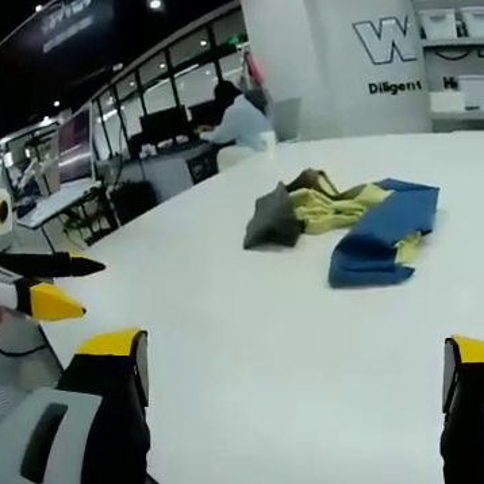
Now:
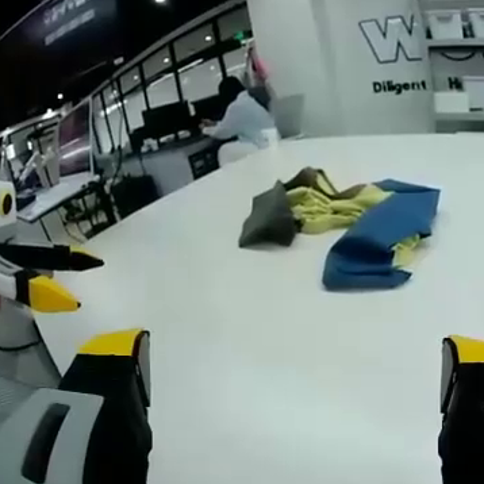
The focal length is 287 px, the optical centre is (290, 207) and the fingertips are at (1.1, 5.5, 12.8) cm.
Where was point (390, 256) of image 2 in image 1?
[392, 252]
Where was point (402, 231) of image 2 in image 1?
[403, 229]
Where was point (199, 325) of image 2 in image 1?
[206, 325]
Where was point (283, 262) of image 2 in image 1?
[287, 262]
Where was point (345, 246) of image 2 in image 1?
[348, 245]
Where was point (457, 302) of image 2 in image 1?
[459, 296]
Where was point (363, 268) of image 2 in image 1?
[366, 265]
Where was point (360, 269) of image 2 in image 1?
[364, 266]
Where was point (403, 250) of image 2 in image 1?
[405, 247]
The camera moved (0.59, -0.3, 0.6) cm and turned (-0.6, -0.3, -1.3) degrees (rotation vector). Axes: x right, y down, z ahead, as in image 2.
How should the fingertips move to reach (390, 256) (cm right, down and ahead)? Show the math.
Match in image 1: (392, 252)
Lens distortion: small
With the camera's turn undone = (392, 252) rotated by (0.6, 0.3, 1.3) degrees = (393, 251)
Shift in y = 251 - 256 = -5 px, too small to triangulate
Depth ≈ 30.8 cm
Right of the camera ≈ 11.3 cm
Down from the camera ≈ 5.5 cm
Offset = (right, down, depth) - fingertips = (11.3, 5.5, 30.8) - (1.1, 5.5, 12.8) = (10.2, 0.0, 18.0) cm
Would the fingertips close on that exact spot? no
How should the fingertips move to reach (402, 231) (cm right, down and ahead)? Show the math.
Match in image 1: (403, 229)
Lens distortion: small
With the camera's turn undone = (403, 229) rotated by (0.6, 0.3, 1.3) degrees = (404, 229)
Shift in x = 404 - 402 = 2 px, too small to triangulate
Depth ≈ 32.7 cm
Right of the camera ≈ 13.5 cm
Down from the camera ≈ 3.0 cm
Offset = (right, down, depth) - fingertips = (13.5, 3.0, 32.7) - (1.1, 5.5, 12.8) = (12.4, -2.5, 19.9) cm
Would the fingertips close on that exact spot? no
